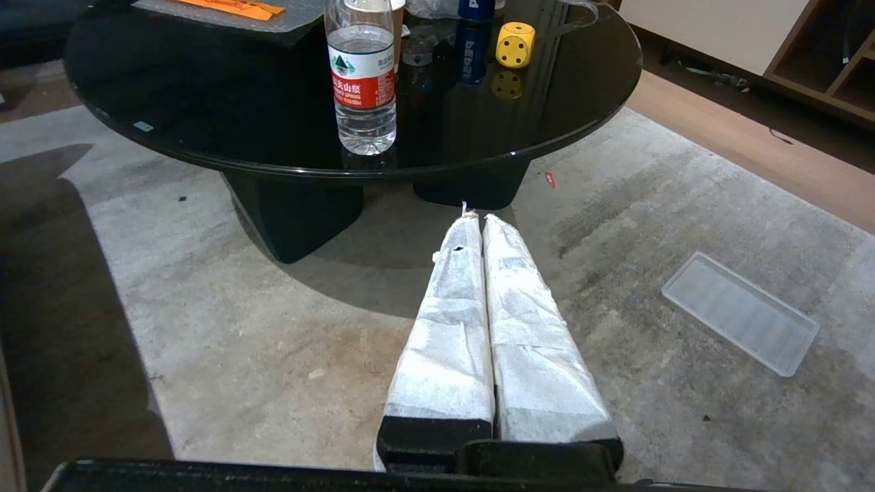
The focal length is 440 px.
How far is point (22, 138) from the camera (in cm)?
117.4
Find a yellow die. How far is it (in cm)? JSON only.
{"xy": [515, 44], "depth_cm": 62.7}
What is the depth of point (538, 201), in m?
1.110
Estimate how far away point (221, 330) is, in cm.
82.2
